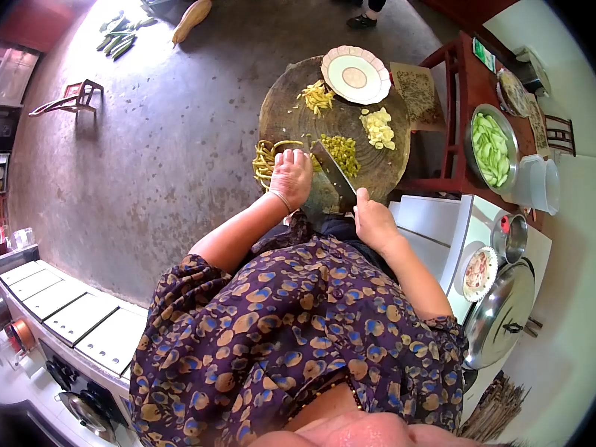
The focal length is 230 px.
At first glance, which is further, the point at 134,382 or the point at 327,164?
the point at 327,164

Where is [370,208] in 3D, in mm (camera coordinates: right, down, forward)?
(130, -28, 399)

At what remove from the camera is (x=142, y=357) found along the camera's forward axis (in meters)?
0.166

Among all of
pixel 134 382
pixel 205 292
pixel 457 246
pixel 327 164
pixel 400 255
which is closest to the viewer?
pixel 134 382

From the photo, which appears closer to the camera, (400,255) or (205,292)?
(205,292)

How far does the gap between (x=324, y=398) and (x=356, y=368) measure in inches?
1.48

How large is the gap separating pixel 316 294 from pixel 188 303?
0.520 ft

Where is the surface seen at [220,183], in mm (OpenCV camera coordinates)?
(-445, -236, 1271)

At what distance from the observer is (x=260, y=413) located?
0.118m

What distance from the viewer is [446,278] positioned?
61.7 centimetres

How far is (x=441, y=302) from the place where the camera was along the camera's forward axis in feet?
1.073

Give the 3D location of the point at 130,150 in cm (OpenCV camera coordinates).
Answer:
(-113.4, -52.4, 120.8)

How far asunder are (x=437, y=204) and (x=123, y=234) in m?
1.917

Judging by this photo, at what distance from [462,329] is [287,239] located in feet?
1.227

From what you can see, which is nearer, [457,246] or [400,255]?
[400,255]

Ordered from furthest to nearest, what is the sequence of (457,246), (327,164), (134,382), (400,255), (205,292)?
(457,246)
(327,164)
(400,255)
(205,292)
(134,382)

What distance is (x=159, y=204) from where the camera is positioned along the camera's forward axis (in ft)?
4.200

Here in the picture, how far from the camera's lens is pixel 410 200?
1.049 meters

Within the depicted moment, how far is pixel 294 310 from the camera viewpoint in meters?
0.212

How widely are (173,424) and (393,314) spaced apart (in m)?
0.240

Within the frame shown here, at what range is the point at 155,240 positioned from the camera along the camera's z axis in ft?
4.298

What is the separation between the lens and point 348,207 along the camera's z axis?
1.728 feet

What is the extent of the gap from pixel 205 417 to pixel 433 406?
21.0cm
